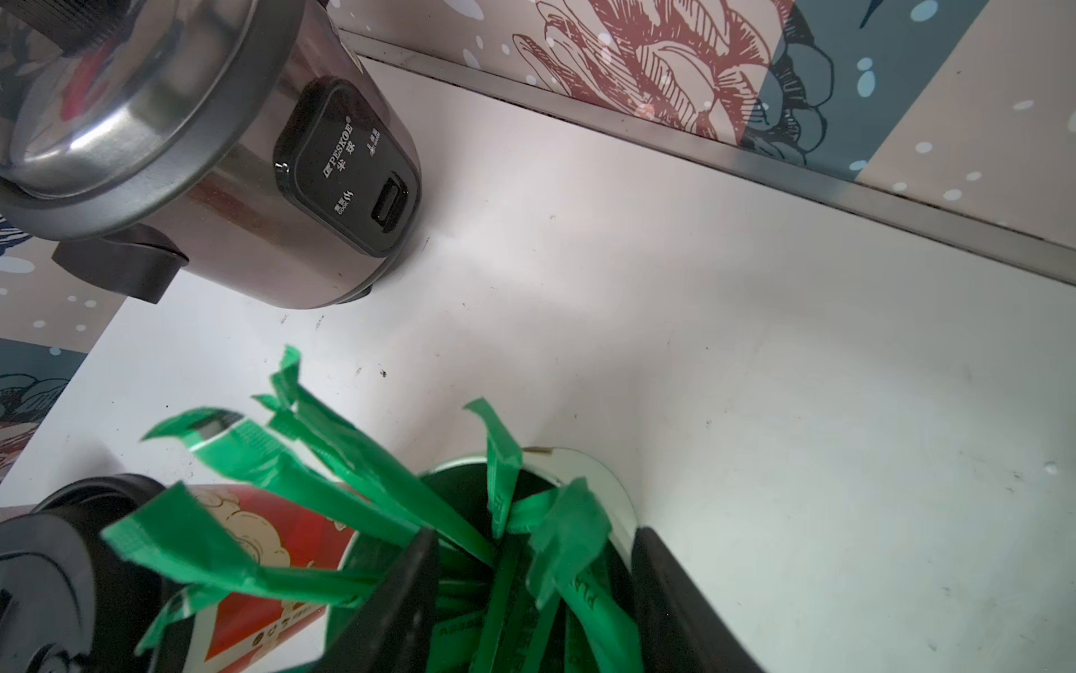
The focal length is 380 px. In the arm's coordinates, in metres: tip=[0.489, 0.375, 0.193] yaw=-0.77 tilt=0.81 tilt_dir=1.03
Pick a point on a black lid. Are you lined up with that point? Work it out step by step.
Black lid: at (95, 611)
Spot straight below the gripper: (596, 496)
Gap right in the image ≈ -0.130 m
Gap up in the image ≈ -0.020 m
Image right, in the arm's axes = (cos(yaw), sin(yaw)) = (cos(-0.77), sin(-0.77)) = (0.718, -0.696)
Image up, in the arm's axes = (-sin(yaw), cos(yaw)) = (0.696, 0.718)
Move = gap right × image right + gap up × image up = -0.130 × (0.718, -0.696) + (-0.020) × (0.696, 0.718) = (-0.107, 0.076) m
New position = tip + move = (0.489, 0.375) + (-0.107, 0.076) = (0.382, 0.451) m
Distance to move = √((-0.107)² + 0.076²) = 0.131 m
Lined up (within 0.02 m)? 0.131 ≥ 0.02, so no
